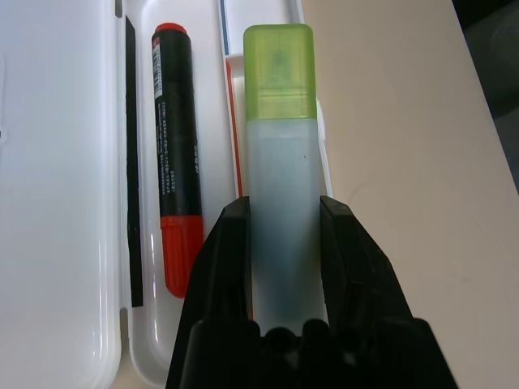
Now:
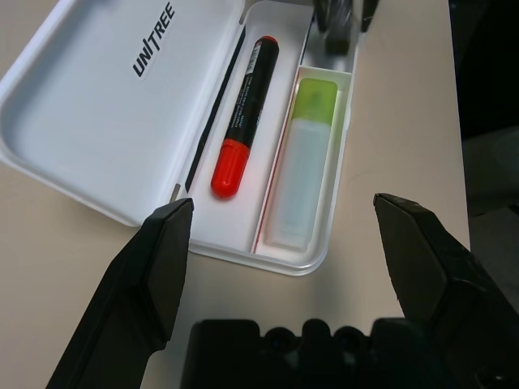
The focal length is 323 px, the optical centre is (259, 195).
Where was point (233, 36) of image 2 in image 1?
[117, 40]
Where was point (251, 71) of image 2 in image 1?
[161, 93]
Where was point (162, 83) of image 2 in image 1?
[31, 184]
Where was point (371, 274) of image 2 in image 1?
hidden
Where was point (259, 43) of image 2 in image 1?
[156, 40]
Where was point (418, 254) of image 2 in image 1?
on the gripper
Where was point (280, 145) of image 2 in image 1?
[238, 190]
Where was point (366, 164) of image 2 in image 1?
[360, 171]
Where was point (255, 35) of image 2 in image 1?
[148, 23]
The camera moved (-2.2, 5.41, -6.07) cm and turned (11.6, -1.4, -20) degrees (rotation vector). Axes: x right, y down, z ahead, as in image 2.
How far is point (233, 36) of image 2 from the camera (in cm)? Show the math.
Same point in image 1: (117, 40)
Lens distortion: small
With the camera's turn undone = (117, 40) rotated by (-11.6, 1.4, 20) degrees = (182, 81)
Disparity in x = 182 − 233 = -51 px
Pixels from centre = 182 − 259 = -77 px
Depth = (focal length × move right − pixels from centre × move ahead) / disparity = (323 × (-2.2) − (-77) × (-6.07)) / (-51) = (-710.6 − 467.39) / (-51) = -1177.99 / (-51) = 23.1 cm
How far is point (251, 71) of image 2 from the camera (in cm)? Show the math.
Same point in image 1: (161, 93)
Lens distortion: small
With the camera's turn undone = (161, 93) rotated by (-11.6, 1.4, 20) degrees = (202, 137)
Disparity in y = 137 − 71 = 66 px
Pixels from centre = 137 − 195 = -58 px
Depth = (focal length × move down − pixels from centre × move ahead) / disparity = (323 × 5.41 − (-58) × (-6.07)) / 66 = (1747.43 − 352.06) / 66 = 1395.37 / 66 = 21.1 cm
